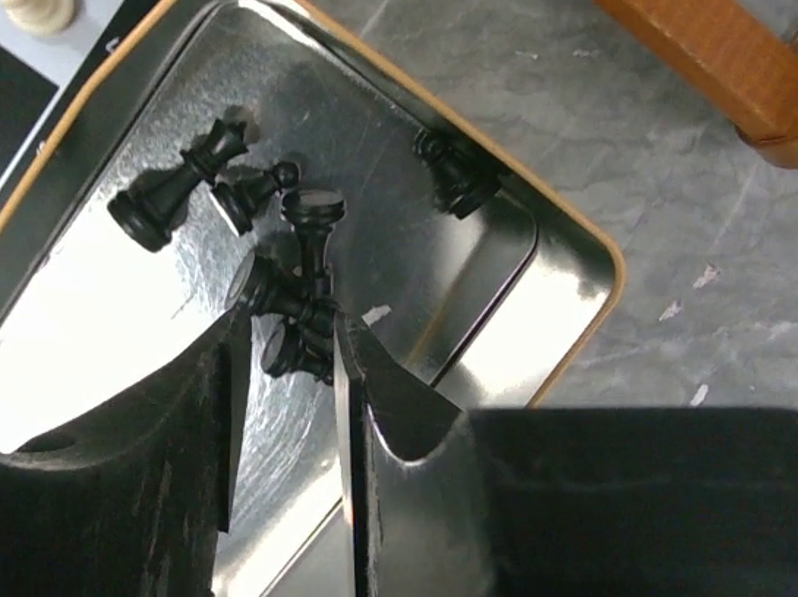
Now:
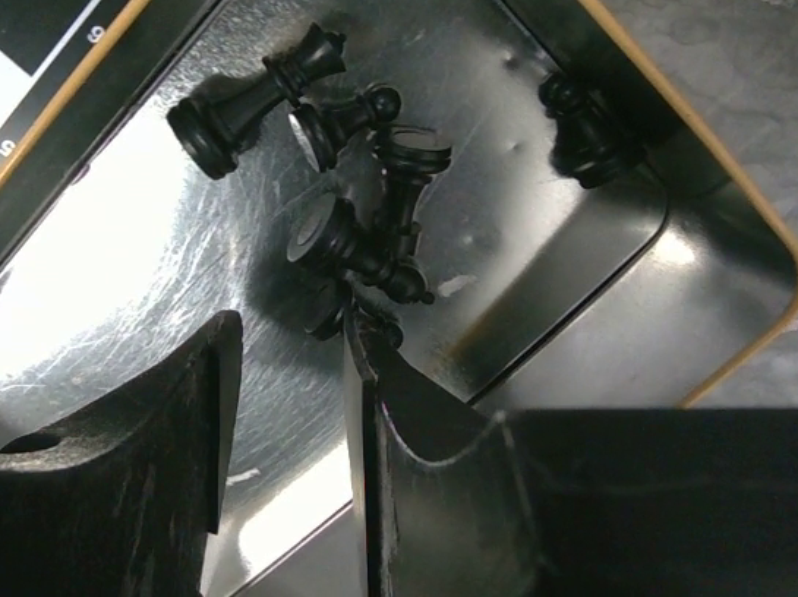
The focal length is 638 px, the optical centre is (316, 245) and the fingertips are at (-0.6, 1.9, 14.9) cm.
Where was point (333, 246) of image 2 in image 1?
[256, 295]
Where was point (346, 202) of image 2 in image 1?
[265, 258]
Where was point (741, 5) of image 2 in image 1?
[558, 59]
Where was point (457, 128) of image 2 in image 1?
[350, 184]
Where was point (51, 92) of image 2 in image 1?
[7, 197]
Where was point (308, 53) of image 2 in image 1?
[215, 142]
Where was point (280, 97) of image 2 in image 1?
[198, 179]
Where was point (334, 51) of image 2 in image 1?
[236, 138]
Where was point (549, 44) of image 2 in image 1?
[410, 110]
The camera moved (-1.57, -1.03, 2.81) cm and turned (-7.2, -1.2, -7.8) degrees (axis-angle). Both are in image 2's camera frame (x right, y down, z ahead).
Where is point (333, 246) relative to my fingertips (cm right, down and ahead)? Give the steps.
In image 1: (256, 295)
Lens distortion: small
Corrected for the turn = (256, 295) rotated by (7.2, 1.2, 7.8) degrees = (269, 207)
Disparity in x = 269 - 333 = -64 px
Pixels from centre = 269 - 316 = -47 px
Depth = (focal length · move right - pixels from centre · move ahead) / disparity = (638 · (-1.57) - (-47) · 2.81) / (-64) = (-1001.66 - (-132.07)) / (-64) = -869.59 / (-64) = 13.6 cm
Right of the camera = (x - centre x) · depth / focal length = (333 - 316) · 13.6 / 638 = 0.4 cm
Down from the camera = (y - centre y) · depth / focal length = (246 - 245) · 13.6 / 638 = 0.0 cm
Offset = (right, down, depth) - fingertips = (0.4, 0.0, 13.6) - (-0.6, 1.9, 14.9) = (1.0, -1.9, -1.3) cm
Is that point where the fingertips would close? no
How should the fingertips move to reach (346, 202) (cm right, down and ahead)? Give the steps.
In image 1: (265, 258)
Lens distortion: small
Corrected for the turn = (265, 258) rotated by (7.2, 1.2, 7.8) degrees = (282, 172)
Disparity in x = 282 - 346 = -64 px
Pixels from centre = 282 - 316 = -34 px
Depth = (focal length · move right - pixels from centre · move ahead) / disparity = (638 · (-1.57) - (-34) · 2.81) / (-64) = (-1001.66 - (-95.54)) / (-64) = -906.12 / (-64) = 14.2 cm
Right of the camera = (x - centre x) · depth / focal length = (346 - 316) · 14.2 / 638 = 0.7 cm
Down from the camera = (y - centre y) · depth / focal length = (202 - 245) · 14.2 / 638 = -1.0 cm
Offset = (right, down, depth) - fingertips = (0.7, -1.0, 14.2) - (-0.6, 1.9, 14.9) = (1.3, -2.9, -0.7) cm
Is that point where the fingertips would close? no
